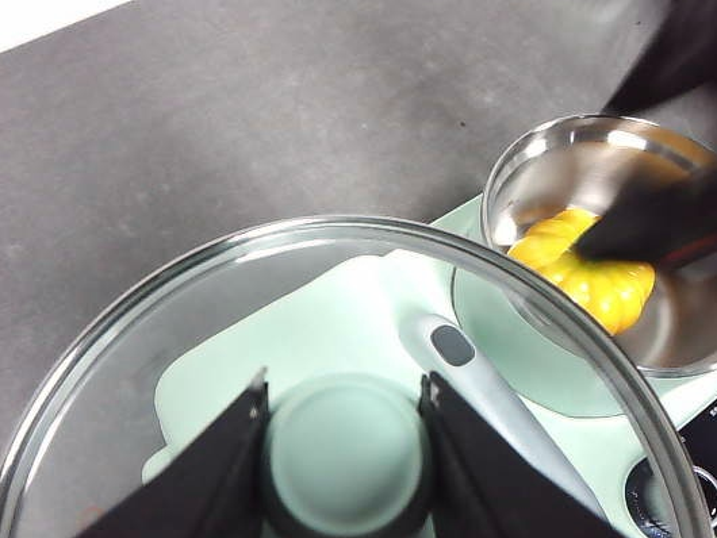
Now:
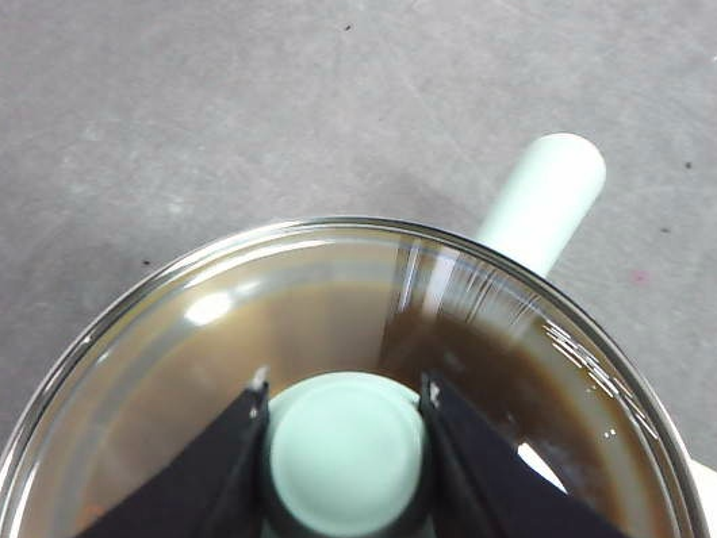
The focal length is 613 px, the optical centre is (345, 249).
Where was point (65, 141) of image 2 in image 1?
[428, 32]
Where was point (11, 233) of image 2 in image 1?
[385, 76]
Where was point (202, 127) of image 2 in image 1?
[518, 54]
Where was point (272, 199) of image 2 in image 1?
[552, 115]
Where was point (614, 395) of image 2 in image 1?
moved
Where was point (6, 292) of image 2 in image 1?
[377, 109]
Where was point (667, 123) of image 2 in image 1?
out of view
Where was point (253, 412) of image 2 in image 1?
on the gripper
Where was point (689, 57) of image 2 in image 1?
out of view
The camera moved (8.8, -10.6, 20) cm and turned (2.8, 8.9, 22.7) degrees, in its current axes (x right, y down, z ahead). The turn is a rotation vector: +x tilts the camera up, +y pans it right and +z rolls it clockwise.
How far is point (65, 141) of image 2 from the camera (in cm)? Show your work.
Same point in image 1: (428, 32)
Lens distortion: small
With the camera's turn undone = (428, 32) rotated by (-2.8, -8.9, -22.7) degrees = (251, 68)
Disparity in x = 251 - 65 = 186 px
Pixels from centre = 251 - 345 = -94 px
Depth = (focal length · move right - pixels from centre · move ahead) / disparity = (613 · 8.8 - (-94) · 20) / 186 = (5394.4 - (-1880)) / 186 = 7274.4 / 186 = 39.1 cm
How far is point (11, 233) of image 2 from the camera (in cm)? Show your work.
Same point in image 1: (385, 76)
Lens distortion: small
With the camera's turn undone = (385, 76) rotated by (-2.8, -8.9, -22.7) degrees = (228, 122)
Disparity in x = 228 - 11 = 217 px
Pixels from centre = 228 - 345 = -117 px
Depth = (focal length · move right - pixels from centre · move ahead) / disparity = (613 · 8.8 - (-117) · 20) / 217 = (5394.4 - (-2340)) / 217 = 7734.4 / 217 = 35.6 cm
